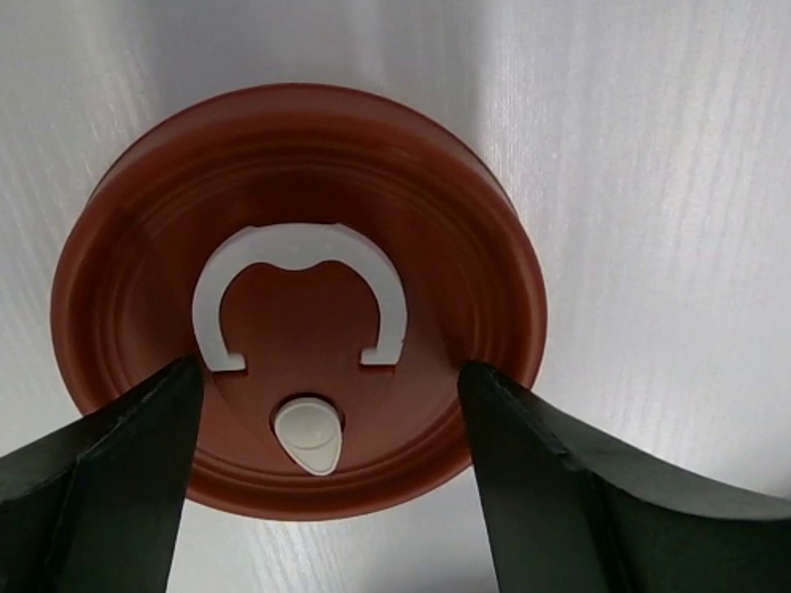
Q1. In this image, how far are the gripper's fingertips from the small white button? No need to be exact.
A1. 15 millimeters

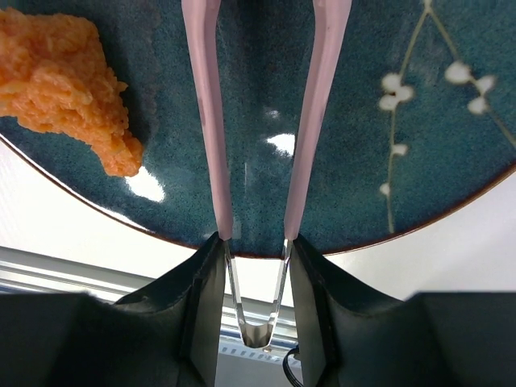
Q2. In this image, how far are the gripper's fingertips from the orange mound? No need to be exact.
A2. 96 millimeters

